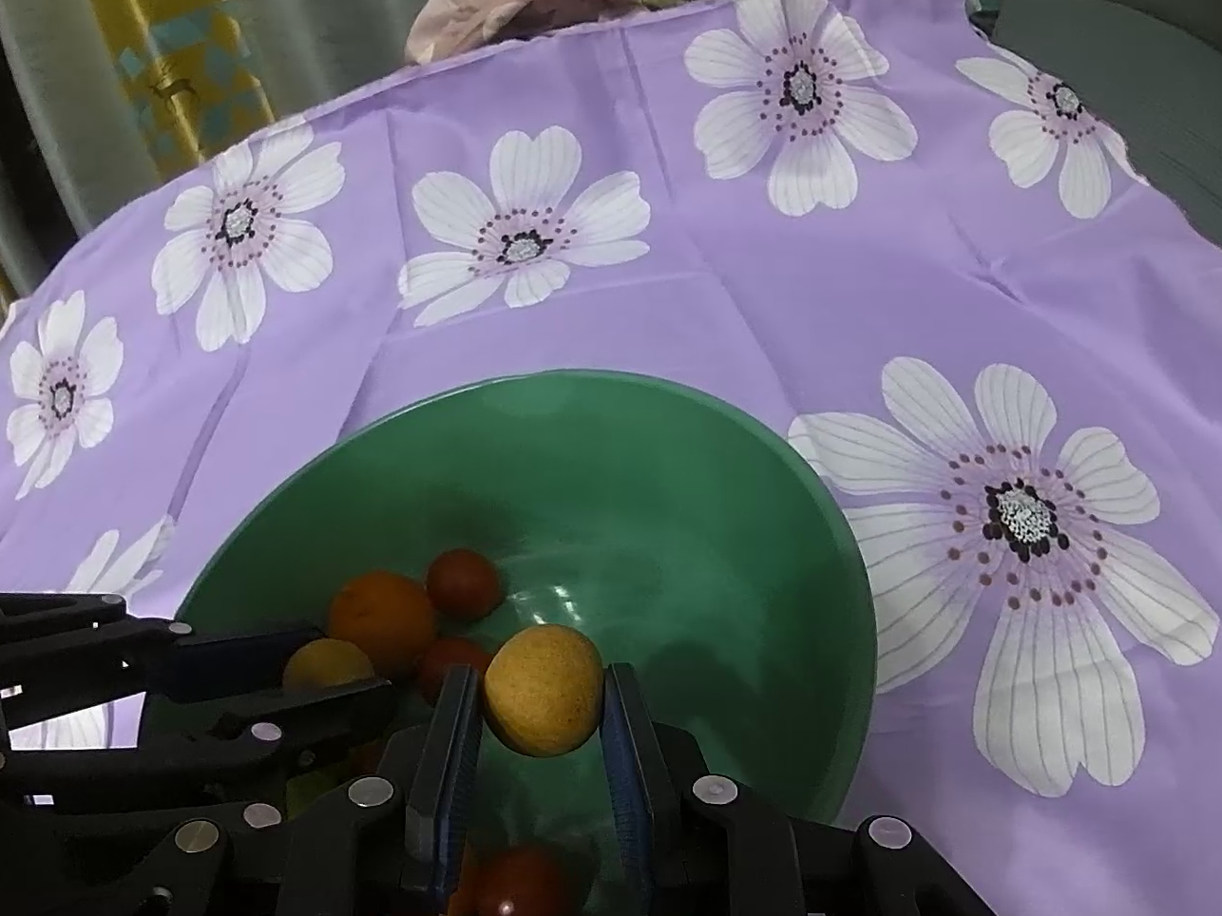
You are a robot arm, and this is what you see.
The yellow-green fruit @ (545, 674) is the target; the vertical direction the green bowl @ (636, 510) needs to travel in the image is down.
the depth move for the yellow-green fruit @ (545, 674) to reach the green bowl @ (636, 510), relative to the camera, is farther
